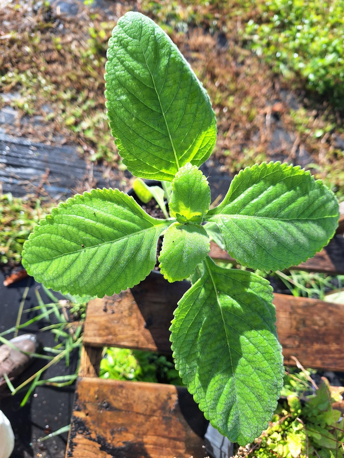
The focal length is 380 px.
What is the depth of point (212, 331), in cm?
34.2
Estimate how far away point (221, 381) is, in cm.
33.2
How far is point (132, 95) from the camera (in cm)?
33.4
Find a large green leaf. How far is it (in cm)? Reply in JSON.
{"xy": [230, 351], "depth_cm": 33.8}
